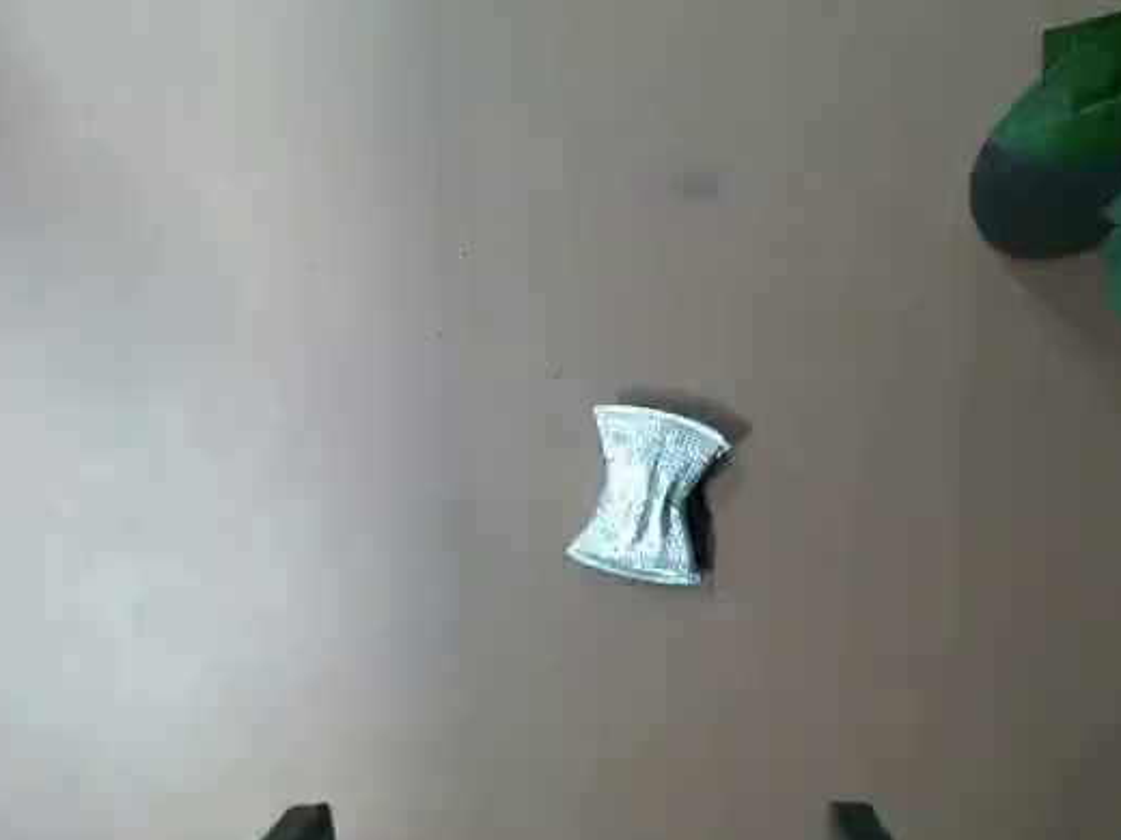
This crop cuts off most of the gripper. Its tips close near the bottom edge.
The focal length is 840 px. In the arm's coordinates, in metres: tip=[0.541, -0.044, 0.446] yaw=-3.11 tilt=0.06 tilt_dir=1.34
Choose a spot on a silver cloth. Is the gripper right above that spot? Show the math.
Silver cloth: at (658, 453)
Spot straight below the gripper: (632, 496)
Error right in the image ≈ 0.018 m
Error up in the image ≈ 0.029 m
Image right, in the arm's axes = (cos(yaw), sin(yaw)) = (cos(-3.11), sin(-3.11)) = (-1.000, -0.032)
Image up, in the arm's axes = (-sin(yaw), cos(yaw)) = (0.032, -1.000)
Move = error right · image right + error up · image up = 0.018 · (-1.000, -0.032) + 0.029 · (0.032, -1.000) = (-0.017, -0.030) m
Goal = tip + move = (0.541, -0.044) + (-0.017, -0.030) = (0.524, -0.074) m
Distance to move = √((-0.017)² + (-0.030)²) = 0.034 m
Lined up (within 0.02 m)? 0.034 ≥ 0.02, so no
